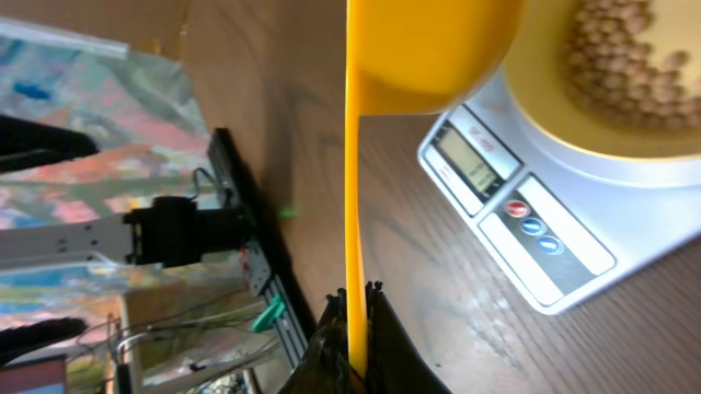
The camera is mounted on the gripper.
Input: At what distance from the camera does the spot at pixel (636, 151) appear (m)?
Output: approximately 0.136 metres
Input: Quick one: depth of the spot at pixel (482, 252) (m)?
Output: approximately 0.268 metres
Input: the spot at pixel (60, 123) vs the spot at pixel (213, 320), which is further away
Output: the spot at pixel (213, 320)
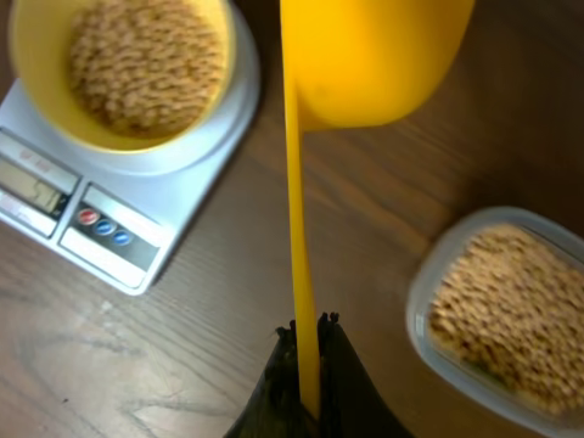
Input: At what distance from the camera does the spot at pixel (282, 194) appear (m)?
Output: approximately 0.308 metres
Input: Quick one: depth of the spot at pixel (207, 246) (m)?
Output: approximately 0.311 metres
